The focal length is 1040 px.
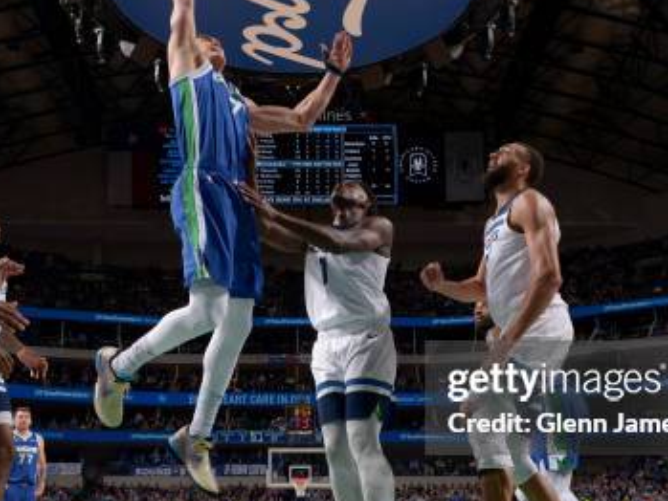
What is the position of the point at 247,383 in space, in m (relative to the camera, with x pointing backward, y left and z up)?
(-38.69, 3.23, -4.99)

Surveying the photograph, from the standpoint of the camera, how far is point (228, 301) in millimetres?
4756

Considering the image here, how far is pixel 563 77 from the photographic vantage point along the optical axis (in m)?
31.7

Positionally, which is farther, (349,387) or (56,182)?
(56,182)

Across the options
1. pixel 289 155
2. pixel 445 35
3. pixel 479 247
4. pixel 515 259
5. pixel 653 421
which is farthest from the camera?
pixel 479 247

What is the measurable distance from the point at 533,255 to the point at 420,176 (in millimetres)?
22001

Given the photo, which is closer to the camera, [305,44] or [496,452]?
[496,452]

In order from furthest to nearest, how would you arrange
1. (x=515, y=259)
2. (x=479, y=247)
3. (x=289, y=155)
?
1. (x=479, y=247)
2. (x=289, y=155)
3. (x=515, y=259)

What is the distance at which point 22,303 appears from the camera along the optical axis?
118 ft

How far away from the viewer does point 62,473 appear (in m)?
34.8

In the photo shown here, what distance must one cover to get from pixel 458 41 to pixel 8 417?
3.98 m

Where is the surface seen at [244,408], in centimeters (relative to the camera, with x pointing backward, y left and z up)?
(-3914, 341, -599)

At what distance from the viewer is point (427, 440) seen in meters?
36.8

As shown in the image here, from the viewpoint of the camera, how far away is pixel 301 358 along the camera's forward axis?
36.5 m

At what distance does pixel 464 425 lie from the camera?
218 inches

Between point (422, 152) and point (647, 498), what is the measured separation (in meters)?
11.7

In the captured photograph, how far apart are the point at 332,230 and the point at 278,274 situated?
37.0 metres

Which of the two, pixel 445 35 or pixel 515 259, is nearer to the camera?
pixel 515 259

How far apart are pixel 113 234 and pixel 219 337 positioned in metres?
36.6

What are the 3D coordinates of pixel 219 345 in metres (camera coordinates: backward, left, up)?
(-4.83, 0.54, -0.44)

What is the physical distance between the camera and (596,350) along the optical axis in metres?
36.1

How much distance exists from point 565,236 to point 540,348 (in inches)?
1434

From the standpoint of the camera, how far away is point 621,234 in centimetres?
4071
